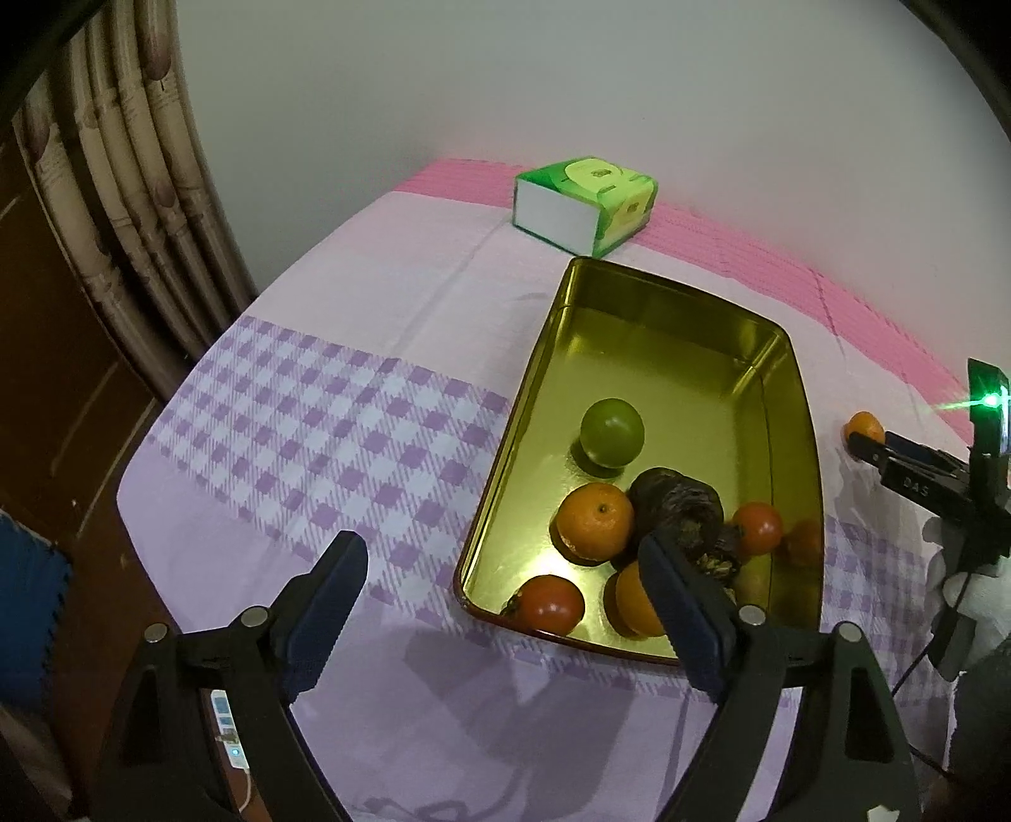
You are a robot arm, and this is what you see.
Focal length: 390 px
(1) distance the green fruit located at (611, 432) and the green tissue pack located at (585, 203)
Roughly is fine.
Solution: 22 cm
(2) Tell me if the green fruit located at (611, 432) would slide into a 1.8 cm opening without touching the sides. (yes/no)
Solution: No
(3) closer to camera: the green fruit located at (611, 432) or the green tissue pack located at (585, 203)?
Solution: The green fruit
